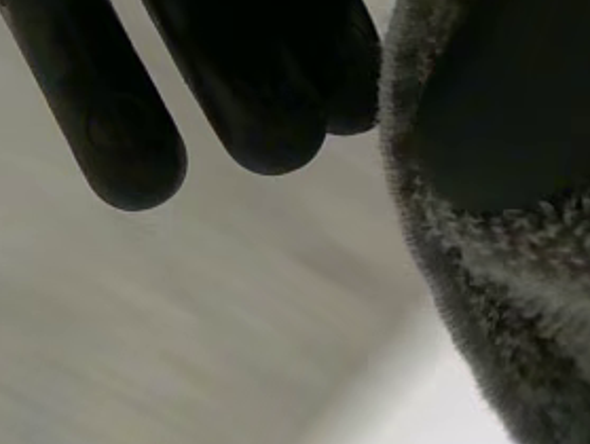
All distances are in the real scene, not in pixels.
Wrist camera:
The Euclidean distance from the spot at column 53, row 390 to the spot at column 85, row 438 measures 4.2 cm.
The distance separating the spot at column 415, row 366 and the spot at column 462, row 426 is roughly 11.7 cm.
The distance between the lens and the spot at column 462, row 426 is 56.7 cm.
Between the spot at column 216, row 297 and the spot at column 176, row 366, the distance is 6.0 cm.
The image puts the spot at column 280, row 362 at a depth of 66.4 cm.
